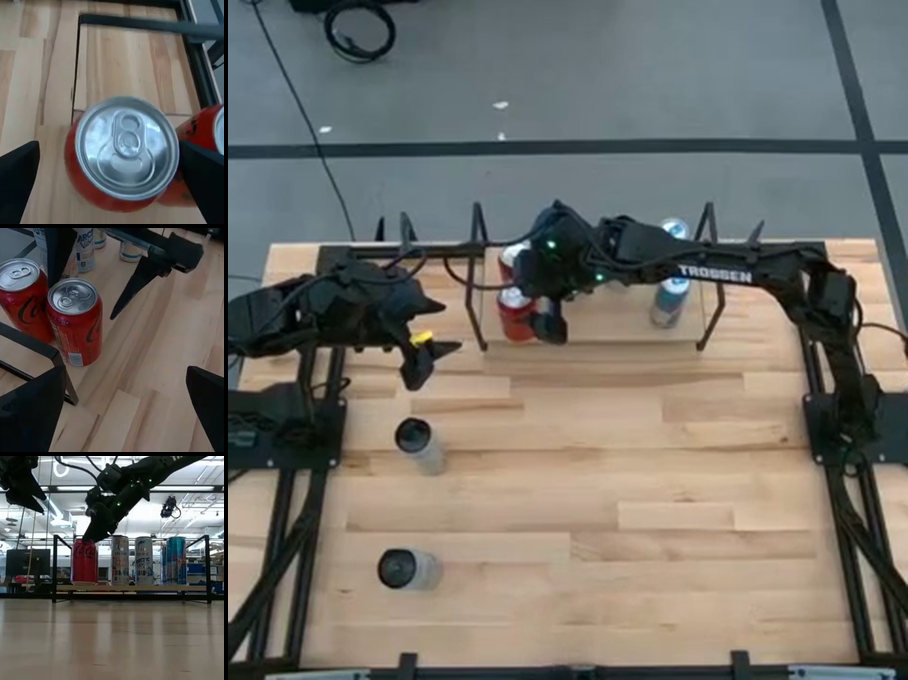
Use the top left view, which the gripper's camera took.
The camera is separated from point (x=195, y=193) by 4 inches.
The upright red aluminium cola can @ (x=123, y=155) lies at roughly 4 inches from the camera.
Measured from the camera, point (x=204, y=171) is 3 inches away.
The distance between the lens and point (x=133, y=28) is 5 inches.
